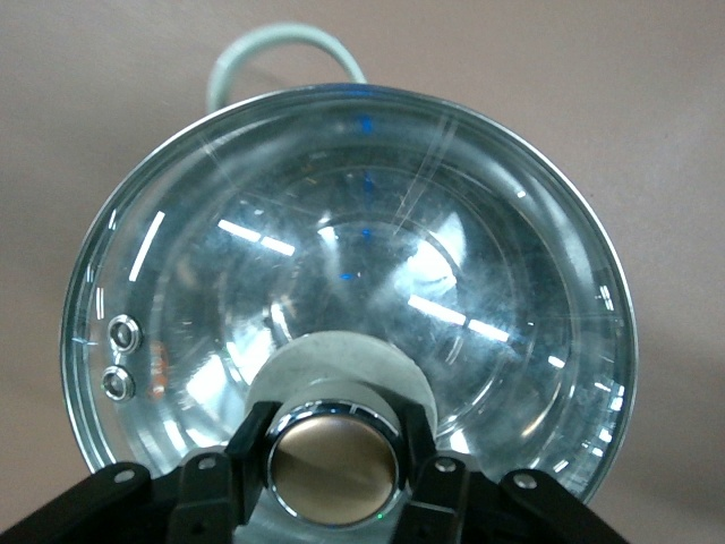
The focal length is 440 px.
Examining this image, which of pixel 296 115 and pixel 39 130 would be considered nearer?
pixel 296 115

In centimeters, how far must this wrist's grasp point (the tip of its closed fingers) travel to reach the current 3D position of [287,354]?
3.8

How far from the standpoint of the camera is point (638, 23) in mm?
287

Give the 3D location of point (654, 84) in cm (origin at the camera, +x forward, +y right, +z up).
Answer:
(29.4, 19.5, 13.0)

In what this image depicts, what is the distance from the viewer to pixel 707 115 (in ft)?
0.976

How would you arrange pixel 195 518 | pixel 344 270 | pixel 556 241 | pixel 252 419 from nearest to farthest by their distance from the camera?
1. pixel 195 518
2. pixel 252 419
3. pixel 556 241
4. pixel 344 270

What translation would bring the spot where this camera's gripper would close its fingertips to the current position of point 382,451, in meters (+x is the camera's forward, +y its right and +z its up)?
(-0.029, 0.015, 0.008)

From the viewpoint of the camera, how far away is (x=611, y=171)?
0.307 metres

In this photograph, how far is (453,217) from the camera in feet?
0.648

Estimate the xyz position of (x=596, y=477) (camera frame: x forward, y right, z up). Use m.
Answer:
(0.197, 0.104, -0.091)

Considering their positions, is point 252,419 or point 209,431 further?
point 209,431

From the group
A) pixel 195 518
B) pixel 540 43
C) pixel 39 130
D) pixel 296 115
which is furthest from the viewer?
pixel 39 130

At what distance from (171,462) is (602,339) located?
0.206m

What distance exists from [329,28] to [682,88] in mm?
242

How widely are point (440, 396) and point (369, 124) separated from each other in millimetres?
130

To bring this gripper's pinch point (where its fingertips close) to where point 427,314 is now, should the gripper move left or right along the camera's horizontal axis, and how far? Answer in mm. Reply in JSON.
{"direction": "right", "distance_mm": 40}

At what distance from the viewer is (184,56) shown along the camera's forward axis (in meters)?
0.300

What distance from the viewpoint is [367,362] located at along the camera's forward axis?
0.158 meters

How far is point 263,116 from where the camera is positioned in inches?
6.40

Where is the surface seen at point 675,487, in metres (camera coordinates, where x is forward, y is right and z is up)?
(0.358, 0.254, -0.173)

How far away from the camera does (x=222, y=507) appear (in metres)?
0.090

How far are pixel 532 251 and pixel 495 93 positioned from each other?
0.515ft

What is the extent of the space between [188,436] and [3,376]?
0.262 m

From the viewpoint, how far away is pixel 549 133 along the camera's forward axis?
30.3cm

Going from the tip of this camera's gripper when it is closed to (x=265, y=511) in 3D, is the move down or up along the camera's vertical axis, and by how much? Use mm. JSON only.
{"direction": "down", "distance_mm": 44}

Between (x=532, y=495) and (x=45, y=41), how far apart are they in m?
0.390

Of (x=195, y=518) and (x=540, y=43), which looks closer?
(x=195, y=518)
